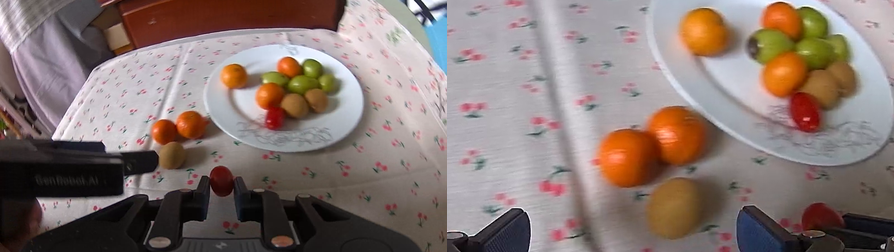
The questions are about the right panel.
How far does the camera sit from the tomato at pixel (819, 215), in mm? Around 180 mm
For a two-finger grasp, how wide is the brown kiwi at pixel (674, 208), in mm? Around 27 mm
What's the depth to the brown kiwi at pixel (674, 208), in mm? Around 183 mm
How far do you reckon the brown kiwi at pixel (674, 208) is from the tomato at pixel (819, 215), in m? Around 0.072 m
